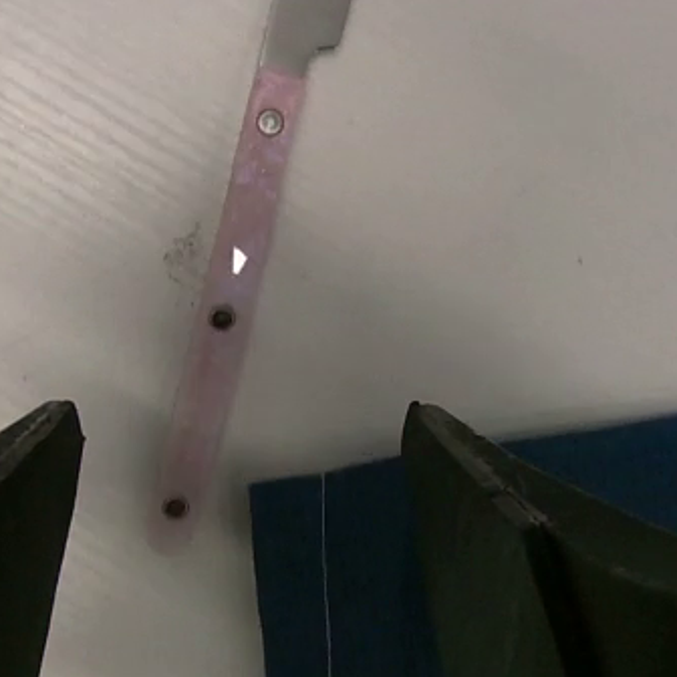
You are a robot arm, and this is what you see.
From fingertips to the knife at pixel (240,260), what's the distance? Approximately 4.8 cm.
